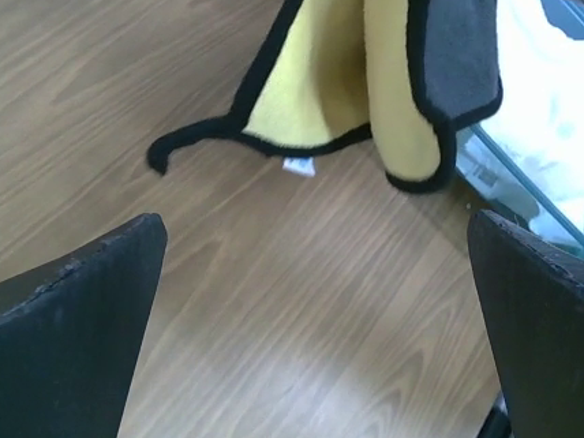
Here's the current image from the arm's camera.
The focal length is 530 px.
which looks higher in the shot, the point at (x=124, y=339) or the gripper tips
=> The gripper tips are higher in the shot.
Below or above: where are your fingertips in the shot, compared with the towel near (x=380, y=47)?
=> In the shot, the fingertips are below the towel near (x=380, y=47).
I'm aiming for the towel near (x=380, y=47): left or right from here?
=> Hmm, right.
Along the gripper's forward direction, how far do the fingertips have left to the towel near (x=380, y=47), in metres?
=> About 0.080 m along the axis.
